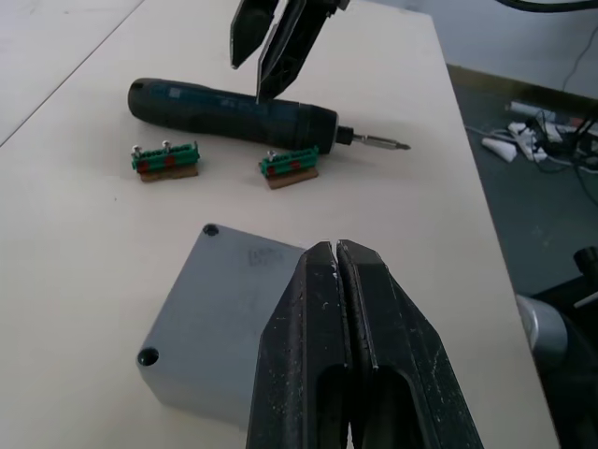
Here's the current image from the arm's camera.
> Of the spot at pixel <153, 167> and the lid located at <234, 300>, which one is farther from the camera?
the spot at pixel <153, 167>
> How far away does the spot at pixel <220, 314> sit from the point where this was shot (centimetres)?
14.8 cm
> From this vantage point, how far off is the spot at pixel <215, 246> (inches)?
6.7 in
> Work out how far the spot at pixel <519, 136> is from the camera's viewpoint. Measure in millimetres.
1480 mm
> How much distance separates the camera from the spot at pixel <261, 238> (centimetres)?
17.6 cm
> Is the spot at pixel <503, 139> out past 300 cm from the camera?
no
